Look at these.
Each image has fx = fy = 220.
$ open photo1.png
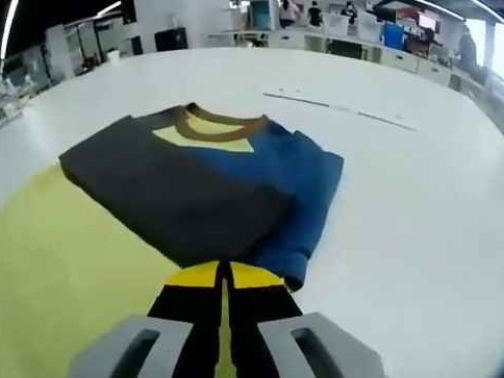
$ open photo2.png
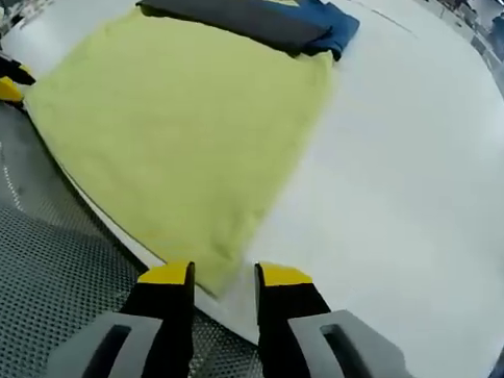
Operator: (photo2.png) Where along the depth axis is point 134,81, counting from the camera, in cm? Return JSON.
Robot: {"value_cm": 18.0}
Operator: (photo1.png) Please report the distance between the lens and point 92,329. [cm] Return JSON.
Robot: {"value_cm": 9.8}
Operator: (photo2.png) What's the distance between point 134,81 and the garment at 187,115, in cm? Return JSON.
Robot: {"value_cm": 8.3}
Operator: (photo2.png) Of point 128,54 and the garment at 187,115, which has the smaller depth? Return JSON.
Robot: {"value": "garment at 187,115"}
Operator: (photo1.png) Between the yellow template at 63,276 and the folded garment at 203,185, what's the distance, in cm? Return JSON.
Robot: {"value_cm": 15.7}
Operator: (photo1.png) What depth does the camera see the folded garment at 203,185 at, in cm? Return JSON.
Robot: {"value_cm": 20.0}
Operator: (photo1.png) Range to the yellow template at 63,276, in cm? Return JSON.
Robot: {"value_cm": 12.2}
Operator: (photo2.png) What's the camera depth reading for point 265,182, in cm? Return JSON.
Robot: {"value_cm": 14.7}
